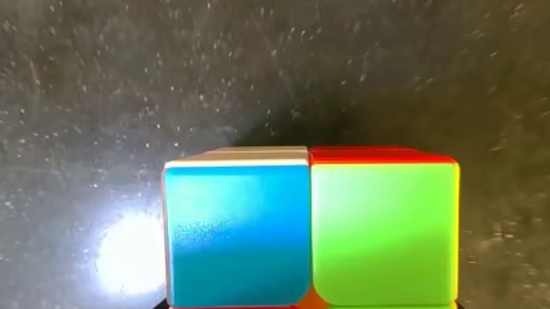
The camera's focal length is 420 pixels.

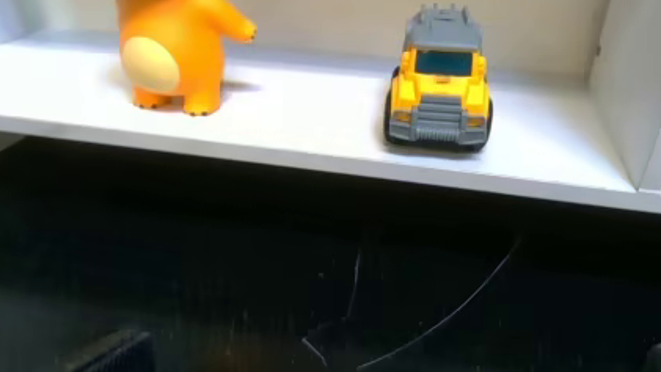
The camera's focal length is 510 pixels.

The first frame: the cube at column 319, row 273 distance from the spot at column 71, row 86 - 94 millimeters.
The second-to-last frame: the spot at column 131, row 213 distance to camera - 126 millimeters.
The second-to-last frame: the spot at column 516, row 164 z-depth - 116 millimeters.
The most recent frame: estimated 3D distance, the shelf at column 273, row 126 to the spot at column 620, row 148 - 223 millimeters.
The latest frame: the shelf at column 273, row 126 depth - 344 millimeters.
